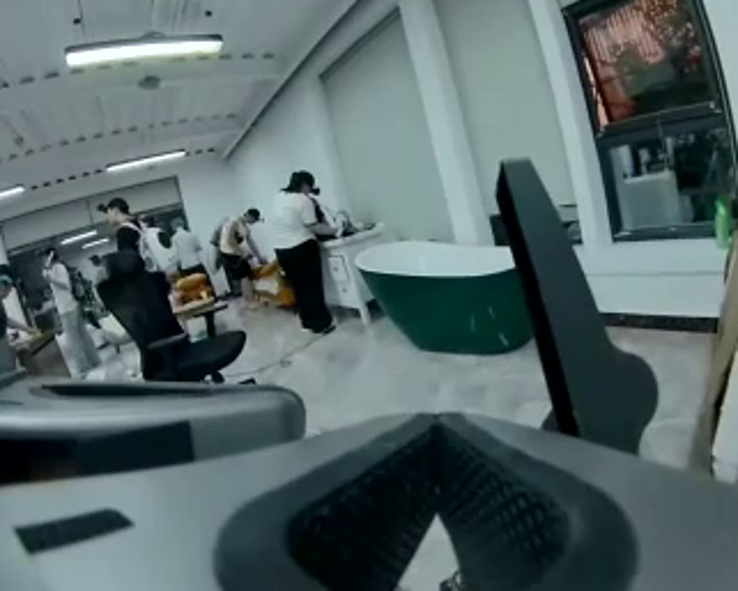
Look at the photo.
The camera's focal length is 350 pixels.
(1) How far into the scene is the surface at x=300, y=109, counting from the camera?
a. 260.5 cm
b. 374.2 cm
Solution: b. 374.2 cm
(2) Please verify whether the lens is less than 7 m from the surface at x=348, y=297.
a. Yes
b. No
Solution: a. Yes
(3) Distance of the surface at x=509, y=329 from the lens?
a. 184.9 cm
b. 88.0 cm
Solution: a. 184.9 cm
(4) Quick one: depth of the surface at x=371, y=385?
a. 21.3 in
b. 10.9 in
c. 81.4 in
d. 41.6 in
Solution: c. 81.4 in
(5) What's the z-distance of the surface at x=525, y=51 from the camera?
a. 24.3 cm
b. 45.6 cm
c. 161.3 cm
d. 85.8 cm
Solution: c. 161.3 cm
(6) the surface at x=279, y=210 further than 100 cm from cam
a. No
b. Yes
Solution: b. Yes
